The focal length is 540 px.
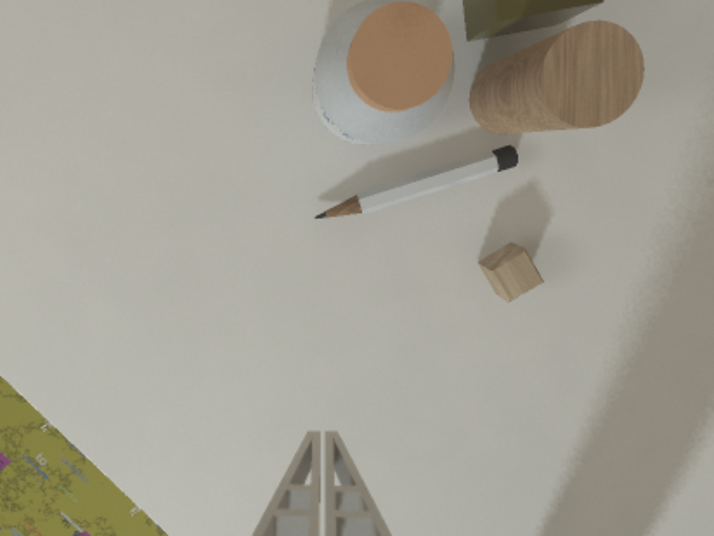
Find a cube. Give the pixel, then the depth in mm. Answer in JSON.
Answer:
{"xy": [510, 271], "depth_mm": 264}

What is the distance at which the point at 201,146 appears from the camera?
0.26 metres

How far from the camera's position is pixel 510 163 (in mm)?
262

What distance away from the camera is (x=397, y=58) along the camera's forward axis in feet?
0.52

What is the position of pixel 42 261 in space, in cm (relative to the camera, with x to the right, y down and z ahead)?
(-16.1, -0.4, 25.9)

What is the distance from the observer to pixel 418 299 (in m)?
0.28

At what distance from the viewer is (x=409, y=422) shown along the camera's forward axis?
11.74 inches

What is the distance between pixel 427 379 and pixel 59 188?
21.4cm

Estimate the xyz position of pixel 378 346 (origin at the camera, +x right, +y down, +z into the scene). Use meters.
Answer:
(0.011, 0.041, 0.287)

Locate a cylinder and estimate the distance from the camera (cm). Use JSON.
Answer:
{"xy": [560, 82], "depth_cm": 18.8}

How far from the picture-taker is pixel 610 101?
191mm

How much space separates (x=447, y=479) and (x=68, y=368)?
216mm

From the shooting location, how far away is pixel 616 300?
0.29 metres

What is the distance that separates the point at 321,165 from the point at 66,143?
0.412 feet

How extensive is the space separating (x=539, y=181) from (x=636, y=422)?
14.5 centimetres

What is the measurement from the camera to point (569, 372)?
300 mm
